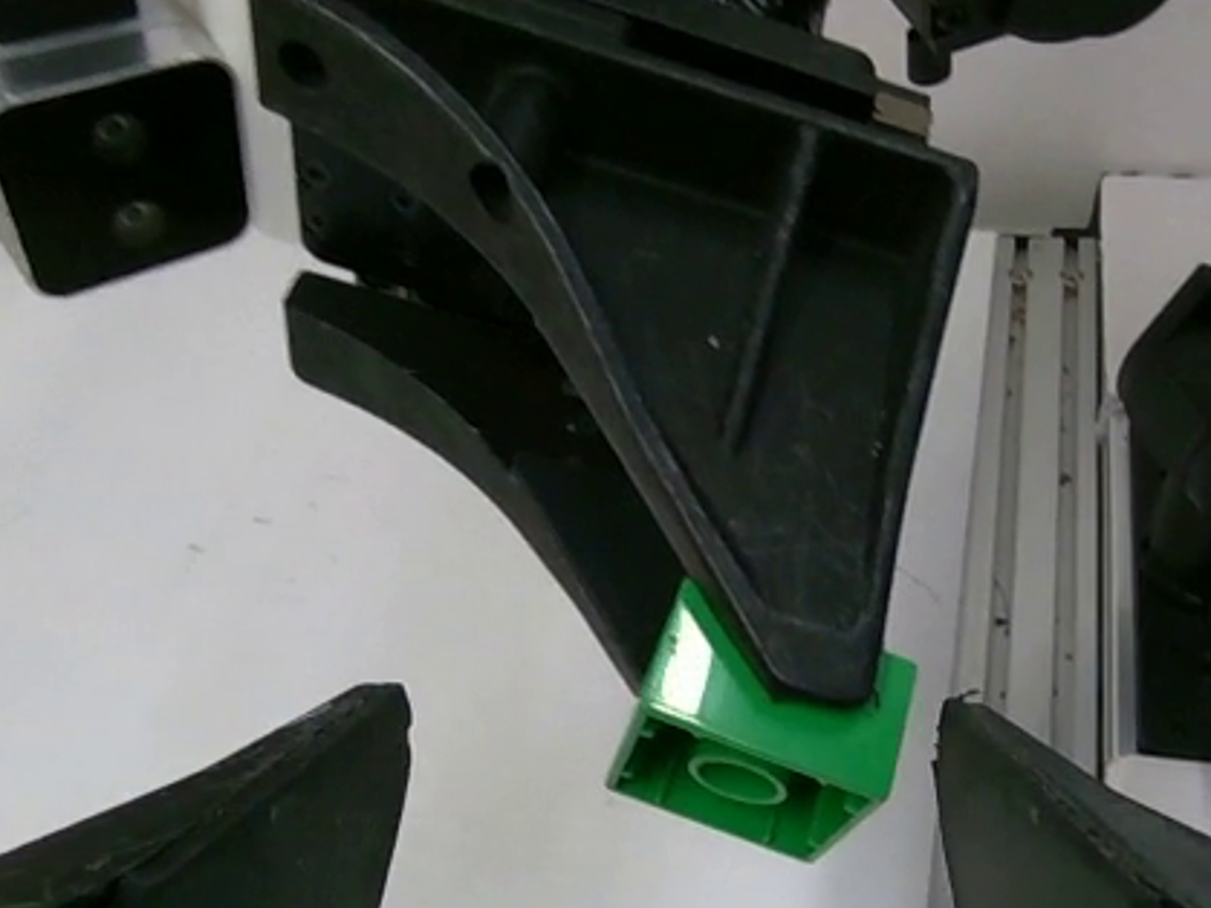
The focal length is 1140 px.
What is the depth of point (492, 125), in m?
0.15
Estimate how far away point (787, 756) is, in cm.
13.8
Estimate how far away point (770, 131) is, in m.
0.16
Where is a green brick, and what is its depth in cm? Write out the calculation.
Position in the image: (778, 773)
Edge pixels: (645, 685), (893, 773)
Size in pixels = √((893 − 645)² + (773 − 685)²) = 263 px
Physical size ≈ 3.2 cm
Distance from the camera = focal length × physical size ÷ size in pixels = 1140 × 3.2 ÷ 263 = 13.9 cm
